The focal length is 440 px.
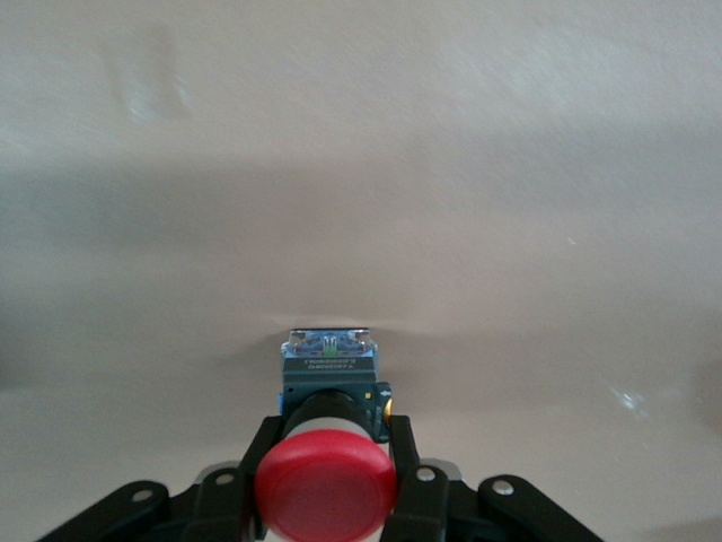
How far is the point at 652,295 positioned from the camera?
0.620ft

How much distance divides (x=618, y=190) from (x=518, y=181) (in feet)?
0.14

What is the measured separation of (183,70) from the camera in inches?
5.86

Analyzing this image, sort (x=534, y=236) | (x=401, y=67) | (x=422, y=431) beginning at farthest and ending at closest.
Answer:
1. (x=422, y=431)
2. (x=534, y=236)
3. (x=401, y=67)

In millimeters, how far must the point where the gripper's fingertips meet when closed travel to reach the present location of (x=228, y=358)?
56

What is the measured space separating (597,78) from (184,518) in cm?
19.4

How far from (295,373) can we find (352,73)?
0.353 feet

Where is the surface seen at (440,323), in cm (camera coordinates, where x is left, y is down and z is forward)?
(-3.2, 2.0, 18.4)

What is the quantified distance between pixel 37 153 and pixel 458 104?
0.494 ft

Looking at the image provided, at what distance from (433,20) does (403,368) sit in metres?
0.13

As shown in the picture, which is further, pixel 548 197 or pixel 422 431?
pixel 422 431

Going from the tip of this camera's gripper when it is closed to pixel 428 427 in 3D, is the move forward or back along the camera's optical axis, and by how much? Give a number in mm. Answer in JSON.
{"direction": "forward", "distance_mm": 33}

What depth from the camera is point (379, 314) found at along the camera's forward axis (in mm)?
180

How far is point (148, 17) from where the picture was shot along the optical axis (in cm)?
14.3

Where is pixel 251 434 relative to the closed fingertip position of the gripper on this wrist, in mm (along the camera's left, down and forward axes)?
(39, 7, 26)

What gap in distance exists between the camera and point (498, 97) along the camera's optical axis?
160mm

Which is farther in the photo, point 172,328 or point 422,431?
point 422,431

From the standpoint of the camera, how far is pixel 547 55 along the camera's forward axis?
0.16m

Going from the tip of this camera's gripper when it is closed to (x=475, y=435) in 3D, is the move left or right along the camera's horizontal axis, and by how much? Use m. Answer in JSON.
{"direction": "right", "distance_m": 0.061}

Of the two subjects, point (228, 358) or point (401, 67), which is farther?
point (228, 358)

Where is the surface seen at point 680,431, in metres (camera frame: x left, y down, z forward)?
(-0.154, 0.076, 0.211)

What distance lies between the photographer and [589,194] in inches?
6.83

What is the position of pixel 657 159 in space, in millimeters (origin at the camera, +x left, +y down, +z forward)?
(-116, -46, 172)

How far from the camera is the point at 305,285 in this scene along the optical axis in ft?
0.57

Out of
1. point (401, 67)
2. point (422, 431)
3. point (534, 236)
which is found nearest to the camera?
point (401, 67)

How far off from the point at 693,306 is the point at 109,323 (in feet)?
0.81

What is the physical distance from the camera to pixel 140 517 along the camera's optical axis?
101 millimetres
